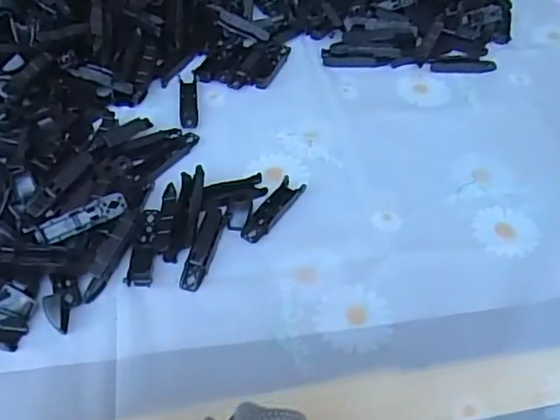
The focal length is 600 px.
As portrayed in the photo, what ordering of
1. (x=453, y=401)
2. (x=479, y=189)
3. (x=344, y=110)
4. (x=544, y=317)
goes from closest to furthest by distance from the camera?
1. (x=453, y=401)
2. (x=544, y=317)
3. (x=479, y=189)
4. (x=344, y=110)

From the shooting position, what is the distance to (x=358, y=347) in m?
0.370

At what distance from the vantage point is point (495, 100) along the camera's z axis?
0.537 m

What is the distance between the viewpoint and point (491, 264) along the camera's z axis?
1.362 ft

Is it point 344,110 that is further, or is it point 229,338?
point 344,110

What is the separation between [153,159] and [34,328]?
15.6 cm

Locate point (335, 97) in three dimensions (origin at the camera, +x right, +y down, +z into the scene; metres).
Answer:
(0.049, -0.099, 0.525)

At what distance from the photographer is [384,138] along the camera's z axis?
0.495 m

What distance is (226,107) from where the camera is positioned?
51.0cm

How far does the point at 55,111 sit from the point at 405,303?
1.004ft

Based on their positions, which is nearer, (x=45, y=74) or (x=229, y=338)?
(x=229, y=338)

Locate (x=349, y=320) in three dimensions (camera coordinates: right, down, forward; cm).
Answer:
(4.4, 7.1, 38.1)

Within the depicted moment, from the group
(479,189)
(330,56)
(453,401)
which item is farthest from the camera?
(330,56)

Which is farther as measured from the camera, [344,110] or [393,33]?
[393,33]

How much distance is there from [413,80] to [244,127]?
6.78 inches

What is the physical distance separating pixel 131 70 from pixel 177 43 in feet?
0.192

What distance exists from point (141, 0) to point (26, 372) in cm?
33.5

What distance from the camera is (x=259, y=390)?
1.144ft

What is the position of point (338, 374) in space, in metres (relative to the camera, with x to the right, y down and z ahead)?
(0.035, 0.099, 0.358)

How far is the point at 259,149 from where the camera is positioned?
19.00 inches

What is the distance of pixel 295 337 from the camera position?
37.3 cm

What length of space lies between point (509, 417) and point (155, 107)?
0.354m

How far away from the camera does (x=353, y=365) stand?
14.23 inches
